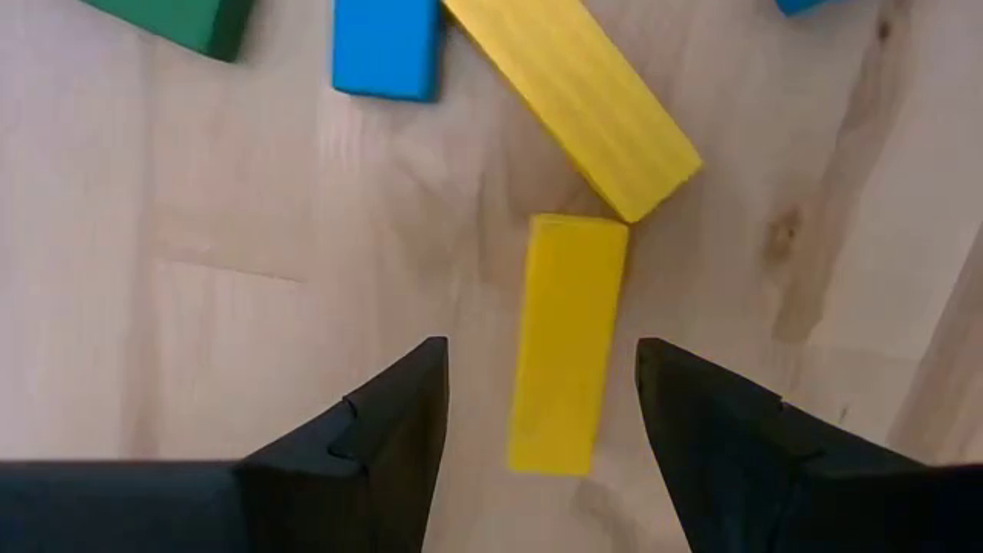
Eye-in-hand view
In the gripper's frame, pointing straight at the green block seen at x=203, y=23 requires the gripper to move up.
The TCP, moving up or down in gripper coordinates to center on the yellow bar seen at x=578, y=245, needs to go 0.8 inches up.
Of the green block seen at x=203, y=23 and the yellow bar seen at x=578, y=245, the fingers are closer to the yellow bar.
